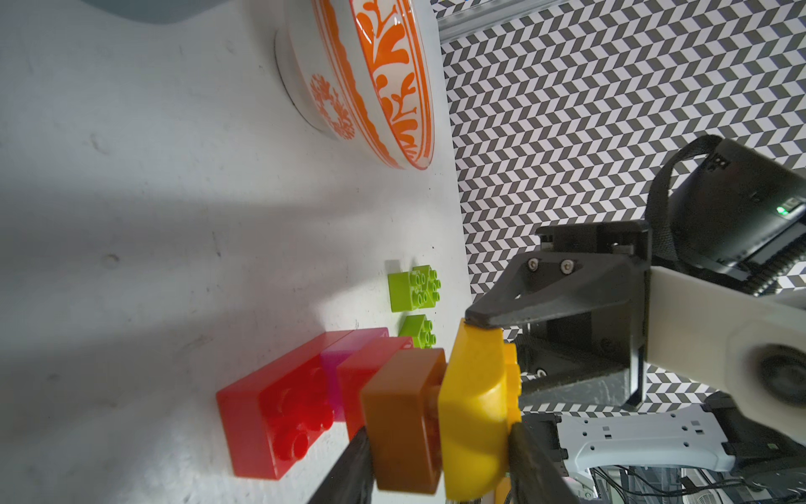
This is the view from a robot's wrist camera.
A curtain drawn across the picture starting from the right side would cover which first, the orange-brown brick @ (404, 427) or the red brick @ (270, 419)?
the orange-brown brick

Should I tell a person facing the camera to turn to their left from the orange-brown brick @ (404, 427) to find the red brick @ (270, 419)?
no

